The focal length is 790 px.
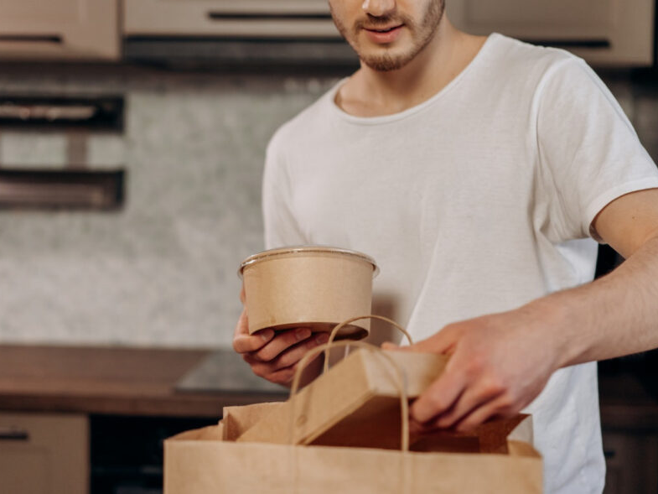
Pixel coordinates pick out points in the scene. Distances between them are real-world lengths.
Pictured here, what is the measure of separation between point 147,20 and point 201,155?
43 centimetres

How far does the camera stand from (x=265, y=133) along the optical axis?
2.10 m

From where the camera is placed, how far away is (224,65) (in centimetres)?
202

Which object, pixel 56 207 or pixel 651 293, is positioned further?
pixel 56 207

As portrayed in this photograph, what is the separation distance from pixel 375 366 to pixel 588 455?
0.66m

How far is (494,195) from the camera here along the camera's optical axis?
106 cm

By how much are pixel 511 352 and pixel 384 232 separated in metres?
0.57

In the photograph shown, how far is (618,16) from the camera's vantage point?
5.44 feet

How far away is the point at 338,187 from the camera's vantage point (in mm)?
1165

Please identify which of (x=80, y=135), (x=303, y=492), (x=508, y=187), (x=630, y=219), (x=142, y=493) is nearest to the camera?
(x=303, y=492)

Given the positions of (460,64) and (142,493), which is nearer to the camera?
(460,64)

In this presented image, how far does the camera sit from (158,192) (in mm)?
2129

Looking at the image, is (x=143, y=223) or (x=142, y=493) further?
(x=143, y=223)

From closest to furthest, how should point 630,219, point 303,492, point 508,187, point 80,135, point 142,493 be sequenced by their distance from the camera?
point 303,492 < point 630,219 < point 508,187 < point 142,493 < point 80,135

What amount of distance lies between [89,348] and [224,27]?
3.03 feet

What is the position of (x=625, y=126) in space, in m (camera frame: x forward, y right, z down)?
(0.91, 0.34, -0.14)

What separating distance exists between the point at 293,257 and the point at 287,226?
433 mm

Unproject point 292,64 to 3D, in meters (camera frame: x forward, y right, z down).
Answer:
(1.86, -0.09, -0.43)

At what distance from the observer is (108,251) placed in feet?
7.03

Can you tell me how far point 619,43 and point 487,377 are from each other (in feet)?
4.37

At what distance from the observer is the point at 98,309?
2150mm

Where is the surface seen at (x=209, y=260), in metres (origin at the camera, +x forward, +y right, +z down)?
(2.13, -0.32, 0.04)

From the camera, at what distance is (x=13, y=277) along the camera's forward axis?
2.16 meters
